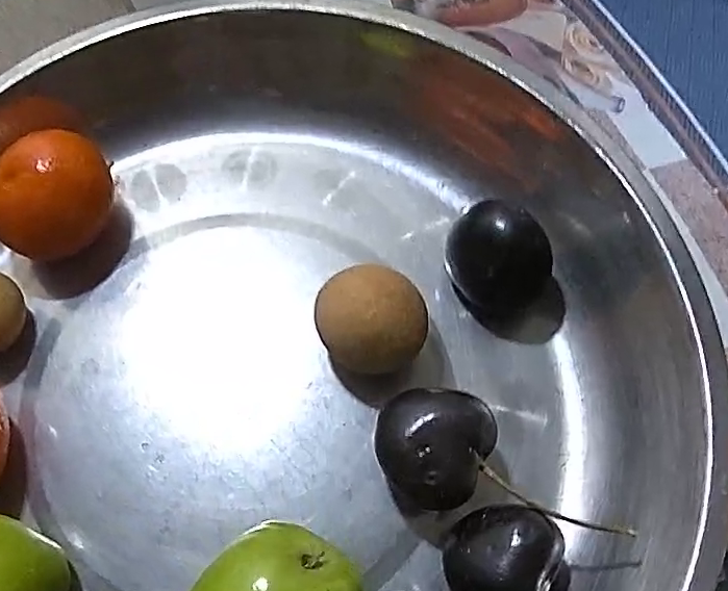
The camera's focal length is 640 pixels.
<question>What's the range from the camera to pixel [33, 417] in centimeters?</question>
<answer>~15.0 centimetres.</answer>
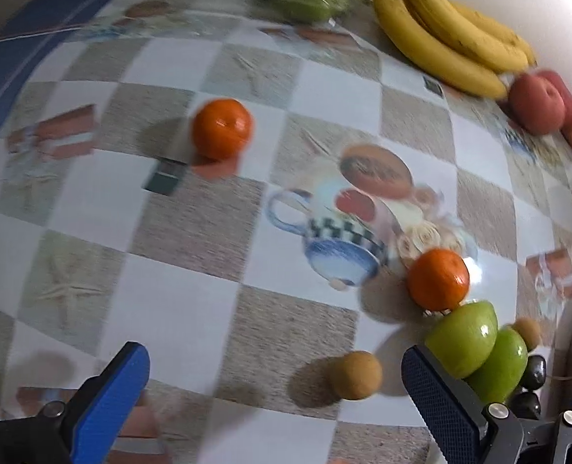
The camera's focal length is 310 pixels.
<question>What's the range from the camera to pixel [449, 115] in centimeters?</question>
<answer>~22.7 centimetres.</answer>
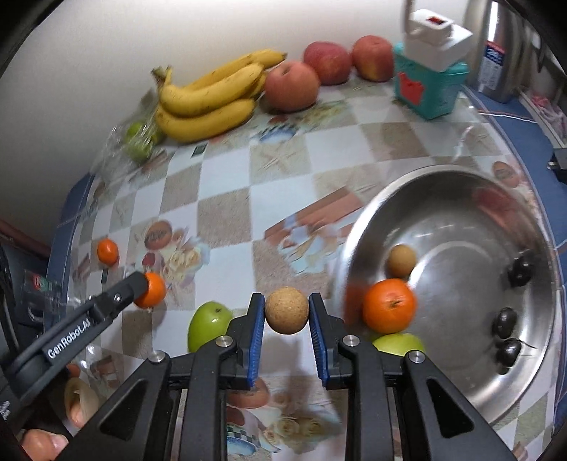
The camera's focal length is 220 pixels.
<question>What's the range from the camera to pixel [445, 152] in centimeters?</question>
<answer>~18.8 centimetres.</answer>
